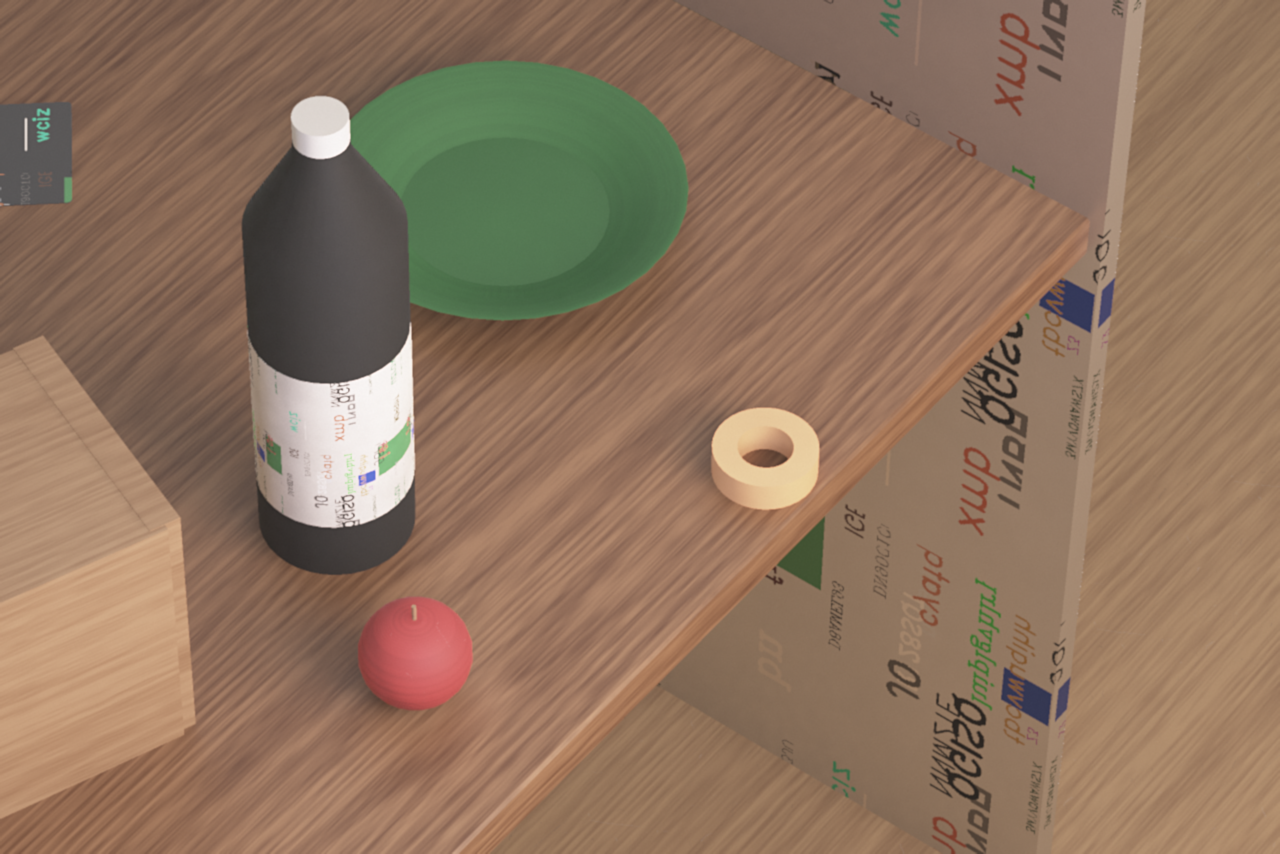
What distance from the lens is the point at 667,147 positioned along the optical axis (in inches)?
125.47

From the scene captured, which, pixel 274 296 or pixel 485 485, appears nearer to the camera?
pixel 274 296

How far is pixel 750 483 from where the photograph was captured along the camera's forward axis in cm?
301.0

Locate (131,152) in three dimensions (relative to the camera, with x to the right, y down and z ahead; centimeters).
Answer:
(-30.4, -16.4, 321.0)

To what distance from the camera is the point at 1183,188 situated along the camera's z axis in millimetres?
4132

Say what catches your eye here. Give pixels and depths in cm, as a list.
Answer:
- plate [523,186]: 318.9 cm

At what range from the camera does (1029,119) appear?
3162 mm

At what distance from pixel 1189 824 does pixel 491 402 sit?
2.745 ft

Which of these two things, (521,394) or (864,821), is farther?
(864,821)

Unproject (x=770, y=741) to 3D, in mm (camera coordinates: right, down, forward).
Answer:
(91, 219, 3739)

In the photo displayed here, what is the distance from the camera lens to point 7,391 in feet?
9.342

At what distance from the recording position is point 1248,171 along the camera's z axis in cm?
414.6

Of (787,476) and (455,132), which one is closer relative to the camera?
(787,476)

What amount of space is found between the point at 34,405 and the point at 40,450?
0.033 meters

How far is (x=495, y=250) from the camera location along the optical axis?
3152 millimetres

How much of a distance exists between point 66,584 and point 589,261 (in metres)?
0.495

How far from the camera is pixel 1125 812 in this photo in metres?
3.715

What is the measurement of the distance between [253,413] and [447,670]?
182mm
